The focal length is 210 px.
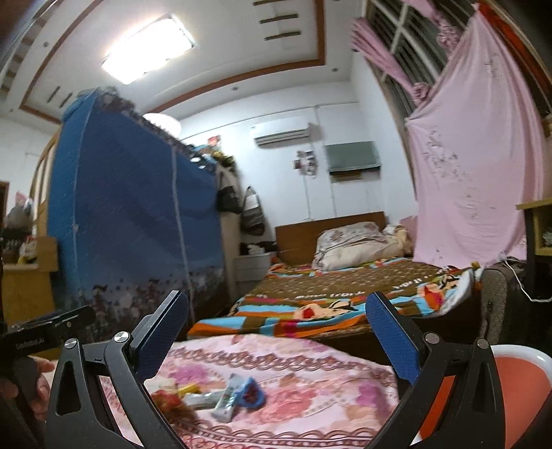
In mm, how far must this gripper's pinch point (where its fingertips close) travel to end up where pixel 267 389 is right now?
198

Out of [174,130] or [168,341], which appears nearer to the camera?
[168,341]

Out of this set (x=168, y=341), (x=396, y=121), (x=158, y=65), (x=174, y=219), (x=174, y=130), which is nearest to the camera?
(x=168, y=341)

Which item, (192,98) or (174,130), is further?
(192,98)

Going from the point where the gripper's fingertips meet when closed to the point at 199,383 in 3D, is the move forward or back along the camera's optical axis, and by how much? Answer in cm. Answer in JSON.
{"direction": "forward", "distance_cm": 11.3}

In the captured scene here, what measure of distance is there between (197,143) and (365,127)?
2.595m

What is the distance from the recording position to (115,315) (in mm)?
704

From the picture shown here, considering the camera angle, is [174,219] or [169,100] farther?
[169,100]

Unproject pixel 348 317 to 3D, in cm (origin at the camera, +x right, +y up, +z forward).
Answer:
(26.0, -30.2, 66.7)

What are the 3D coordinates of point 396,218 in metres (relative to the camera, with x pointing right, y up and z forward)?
(1.424, 0.145, 2.171)

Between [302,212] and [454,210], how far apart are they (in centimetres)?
187.8

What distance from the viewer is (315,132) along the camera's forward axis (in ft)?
8.936

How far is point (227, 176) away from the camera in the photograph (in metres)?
2.351

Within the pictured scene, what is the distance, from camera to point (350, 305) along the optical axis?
86.4cm

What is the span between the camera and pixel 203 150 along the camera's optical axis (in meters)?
2.640

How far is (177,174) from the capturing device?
1396 mm

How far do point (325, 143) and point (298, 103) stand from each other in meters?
0.805

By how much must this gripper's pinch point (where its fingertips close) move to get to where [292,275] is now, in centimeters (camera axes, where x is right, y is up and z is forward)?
(17.9, -39.1, 185.6)

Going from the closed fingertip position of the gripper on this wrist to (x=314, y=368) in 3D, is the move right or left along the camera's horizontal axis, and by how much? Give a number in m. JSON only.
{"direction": "right", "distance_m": 0.058}

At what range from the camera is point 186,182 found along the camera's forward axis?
1515 millimetres

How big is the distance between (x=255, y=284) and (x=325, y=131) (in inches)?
87.62

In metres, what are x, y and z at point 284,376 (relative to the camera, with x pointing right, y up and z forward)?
(0.015, -0.206, 0.248)

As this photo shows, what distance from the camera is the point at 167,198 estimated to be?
4.125 feet

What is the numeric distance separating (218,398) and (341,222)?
2500 mm

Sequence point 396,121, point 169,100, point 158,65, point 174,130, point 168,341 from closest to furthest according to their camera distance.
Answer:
point 168,341 → point 174,130 → point 396,121 → point 158,65 → point 169,100

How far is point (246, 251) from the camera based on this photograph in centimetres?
252.1

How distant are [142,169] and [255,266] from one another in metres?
1.573
